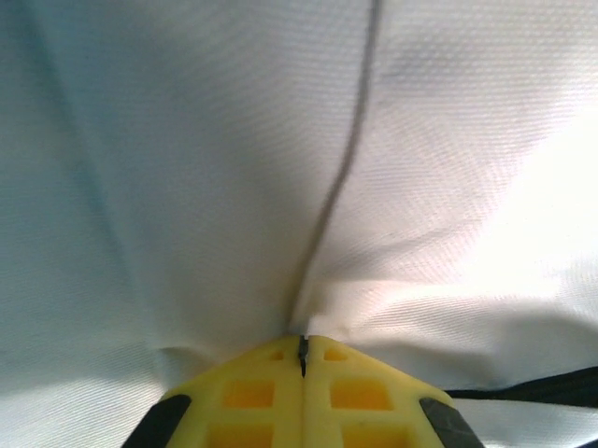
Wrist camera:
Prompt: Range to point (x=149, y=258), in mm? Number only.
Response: 84

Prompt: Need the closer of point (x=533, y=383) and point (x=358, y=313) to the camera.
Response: point (x=358, y=313)

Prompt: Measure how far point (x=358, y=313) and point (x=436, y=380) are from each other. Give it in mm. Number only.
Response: 45

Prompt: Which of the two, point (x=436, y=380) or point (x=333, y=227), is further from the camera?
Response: point (x=436, y=380)

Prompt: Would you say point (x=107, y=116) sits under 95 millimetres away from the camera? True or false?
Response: true

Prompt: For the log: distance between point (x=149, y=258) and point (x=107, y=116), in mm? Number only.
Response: 33

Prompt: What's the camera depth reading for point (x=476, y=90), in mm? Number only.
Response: 65

